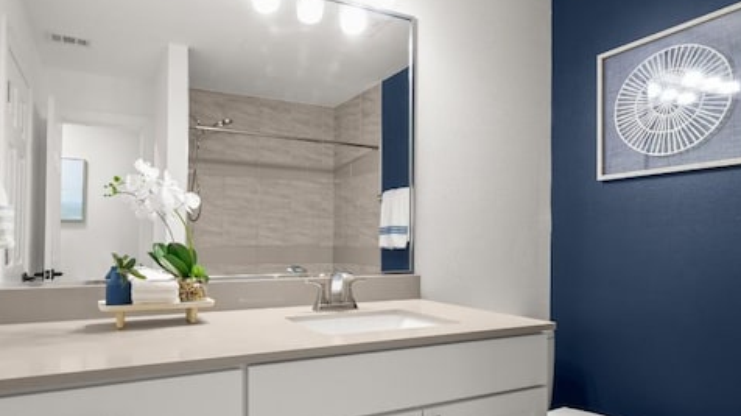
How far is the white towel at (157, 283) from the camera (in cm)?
123.5
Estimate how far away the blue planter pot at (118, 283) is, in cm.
123.0
